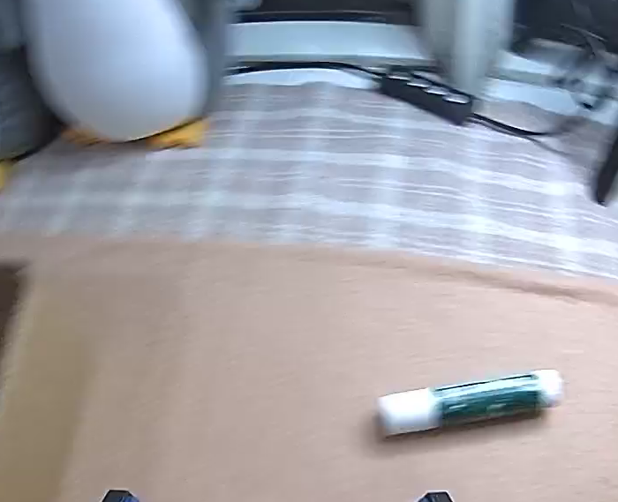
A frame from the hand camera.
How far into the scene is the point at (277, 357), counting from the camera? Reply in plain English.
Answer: 9.1 inches.
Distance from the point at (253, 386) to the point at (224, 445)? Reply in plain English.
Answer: Straight line: 1.1 inches.
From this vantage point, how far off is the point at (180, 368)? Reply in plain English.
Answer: About 9.2 inches from the camera.
